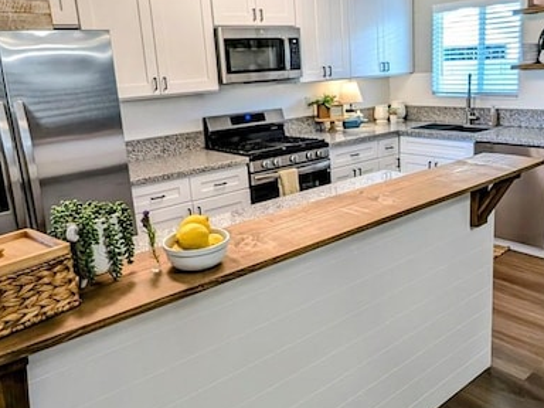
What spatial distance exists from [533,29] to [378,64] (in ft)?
4.49

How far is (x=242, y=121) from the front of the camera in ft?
13.4

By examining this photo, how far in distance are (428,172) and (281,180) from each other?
92 cm

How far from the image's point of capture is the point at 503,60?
4.06 metres

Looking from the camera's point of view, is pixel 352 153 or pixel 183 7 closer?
pixel 183 7

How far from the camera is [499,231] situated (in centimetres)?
393

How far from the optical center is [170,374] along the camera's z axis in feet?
4.58

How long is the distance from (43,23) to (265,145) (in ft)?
5.88

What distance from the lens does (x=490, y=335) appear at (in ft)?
8.33

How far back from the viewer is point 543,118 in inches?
154

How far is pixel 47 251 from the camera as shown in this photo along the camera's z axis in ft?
3.48

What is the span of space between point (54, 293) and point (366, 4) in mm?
4017

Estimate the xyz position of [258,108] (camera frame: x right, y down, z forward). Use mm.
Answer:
(-109, -844, 4219)

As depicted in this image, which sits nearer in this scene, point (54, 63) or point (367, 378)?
point (367, 378)

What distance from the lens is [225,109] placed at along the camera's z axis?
4.03 meters

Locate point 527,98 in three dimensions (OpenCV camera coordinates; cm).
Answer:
(223, -92, 398)

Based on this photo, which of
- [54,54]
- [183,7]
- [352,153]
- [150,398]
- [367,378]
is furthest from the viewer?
[352,153]

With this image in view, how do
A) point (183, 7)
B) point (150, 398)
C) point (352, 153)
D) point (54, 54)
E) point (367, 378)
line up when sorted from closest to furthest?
1. point (150, 398)
2. point (367, 378)
3. point (54, 54)
4. point (183, 7)
5. point (352, 153)

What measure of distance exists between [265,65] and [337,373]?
259cm

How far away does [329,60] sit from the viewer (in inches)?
165

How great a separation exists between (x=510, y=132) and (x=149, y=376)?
11.7 feet

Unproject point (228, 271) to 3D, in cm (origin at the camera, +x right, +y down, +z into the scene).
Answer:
(-11, 18, 131)
